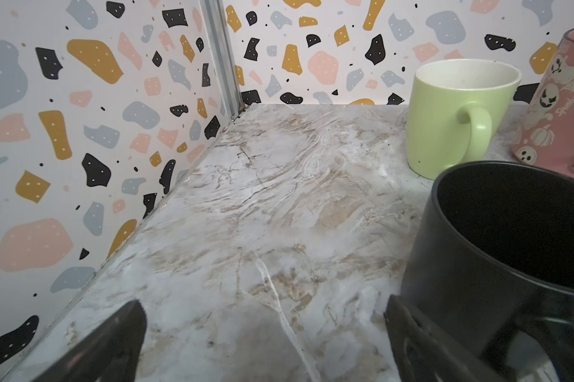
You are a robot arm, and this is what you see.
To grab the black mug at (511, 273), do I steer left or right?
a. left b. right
b
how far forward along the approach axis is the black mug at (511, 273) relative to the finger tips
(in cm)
0.9cm
